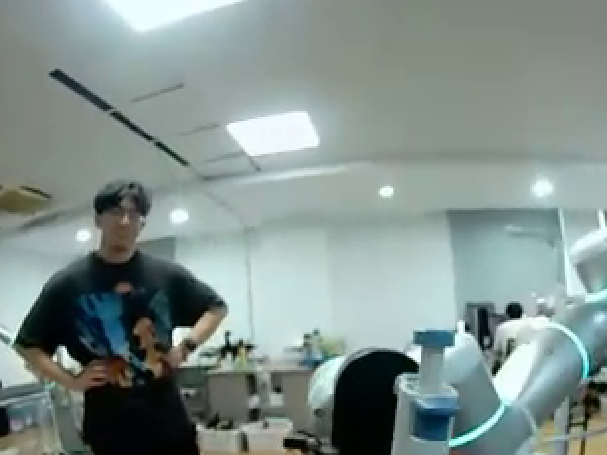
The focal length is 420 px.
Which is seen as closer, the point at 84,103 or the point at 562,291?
the point at 562,291

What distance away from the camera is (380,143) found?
140.43 inches

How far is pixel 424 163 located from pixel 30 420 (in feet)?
17.955

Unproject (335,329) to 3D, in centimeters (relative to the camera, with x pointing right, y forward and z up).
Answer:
(40.3, 512.8, -126.0)

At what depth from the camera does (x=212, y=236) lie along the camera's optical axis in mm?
5683

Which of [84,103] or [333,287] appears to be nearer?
[84,103]

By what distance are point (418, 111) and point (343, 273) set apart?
2.749 meters

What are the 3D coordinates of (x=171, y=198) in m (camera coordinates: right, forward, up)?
(-1.341, 4.190, 0.332)

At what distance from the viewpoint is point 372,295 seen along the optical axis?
5174mm

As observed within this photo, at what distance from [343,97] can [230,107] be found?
75.1 centimetres

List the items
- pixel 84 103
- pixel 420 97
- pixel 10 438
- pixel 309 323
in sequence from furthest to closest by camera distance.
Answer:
1. pixel 309 323
2. pixel 10 438
3. pixel 420 97
4. pixel 84 103

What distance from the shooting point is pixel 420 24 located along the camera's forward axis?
1.989 meters

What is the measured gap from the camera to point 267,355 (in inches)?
201.98

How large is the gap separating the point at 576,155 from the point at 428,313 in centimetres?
269.5

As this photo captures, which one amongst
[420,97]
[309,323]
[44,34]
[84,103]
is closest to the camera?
[44,34]

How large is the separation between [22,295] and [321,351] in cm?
399.9

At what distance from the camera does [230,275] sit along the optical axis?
5.504m

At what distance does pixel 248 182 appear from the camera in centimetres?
399.6

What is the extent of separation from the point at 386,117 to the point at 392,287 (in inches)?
104.77

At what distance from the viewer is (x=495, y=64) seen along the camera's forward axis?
2285 millimetres

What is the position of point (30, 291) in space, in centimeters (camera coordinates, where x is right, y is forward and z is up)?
(-371.0, 484.0, -68.6)

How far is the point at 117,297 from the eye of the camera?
3.369 feet

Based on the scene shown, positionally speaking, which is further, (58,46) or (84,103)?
(84,103)
